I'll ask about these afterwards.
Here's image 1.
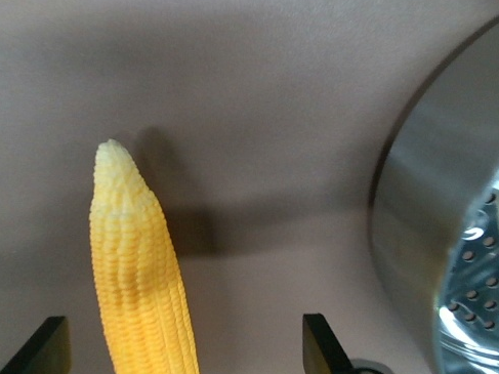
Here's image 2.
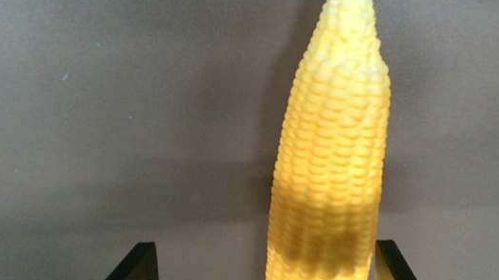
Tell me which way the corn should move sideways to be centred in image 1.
Right.
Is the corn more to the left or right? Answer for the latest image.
Right.
